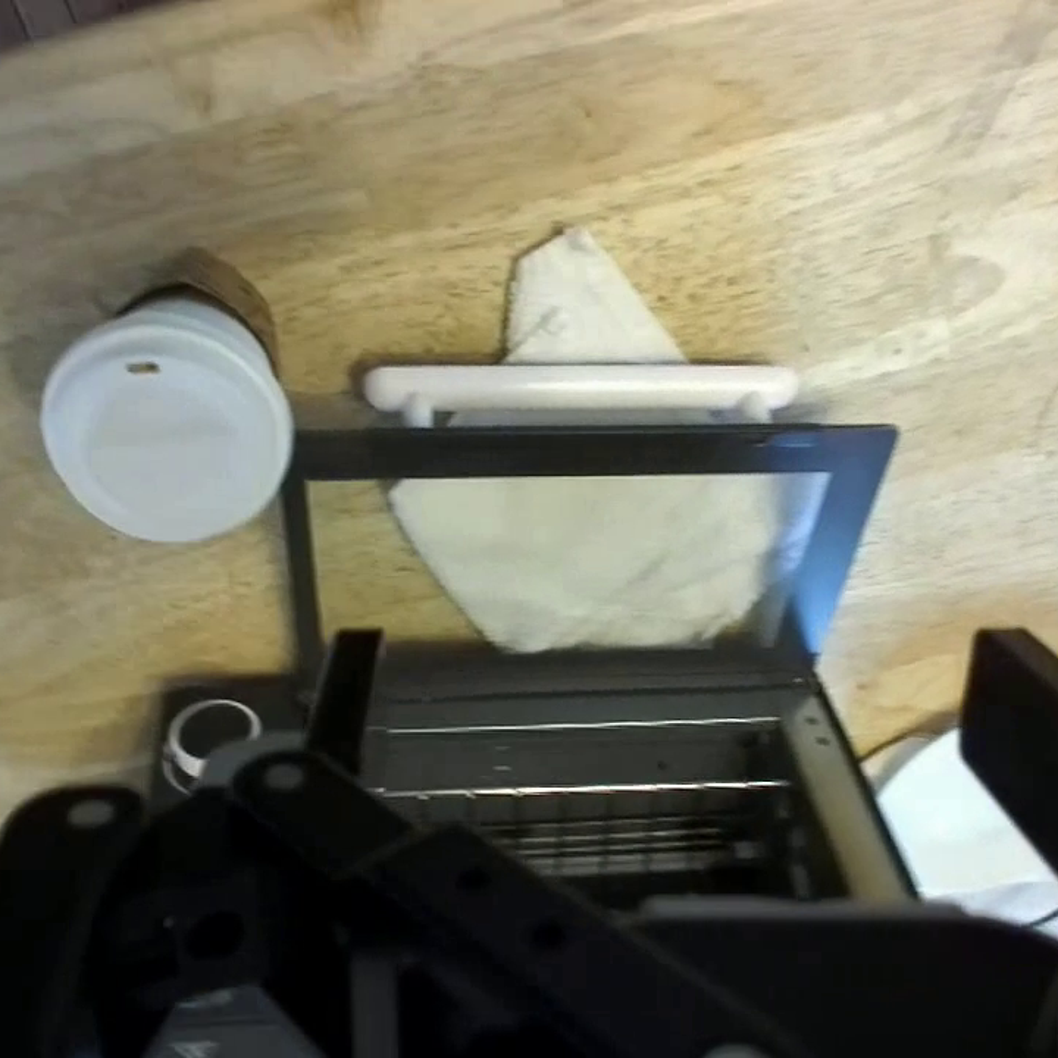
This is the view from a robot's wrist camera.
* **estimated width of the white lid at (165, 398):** 8.7cm
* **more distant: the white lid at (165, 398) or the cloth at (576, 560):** The cloth
